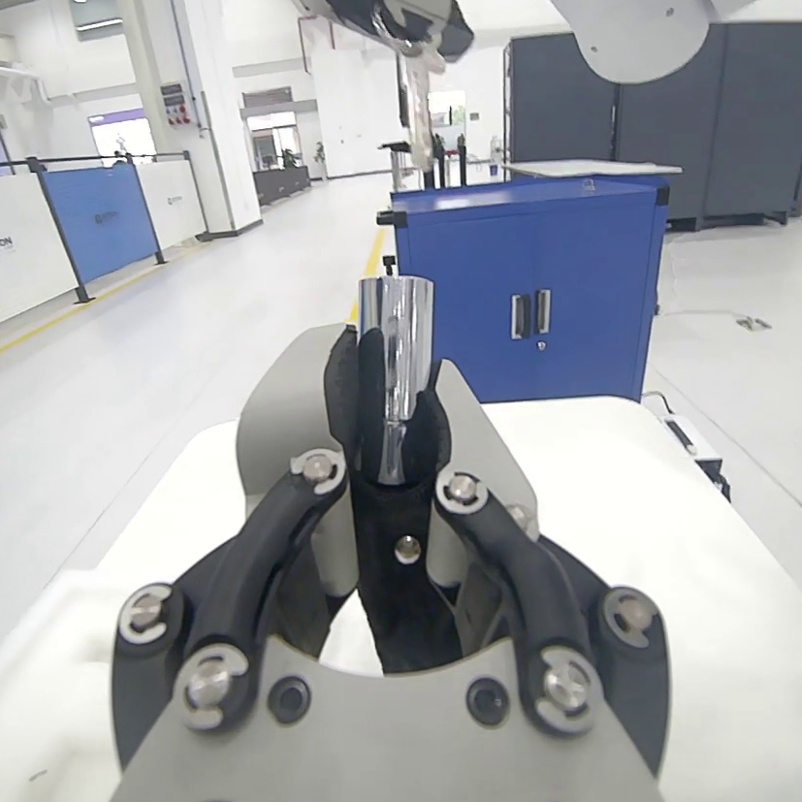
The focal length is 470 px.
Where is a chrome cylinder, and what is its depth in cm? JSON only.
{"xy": [398, 306], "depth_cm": 11.4}
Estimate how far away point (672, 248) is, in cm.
369.2
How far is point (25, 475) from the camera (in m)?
1.69
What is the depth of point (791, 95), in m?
3.48
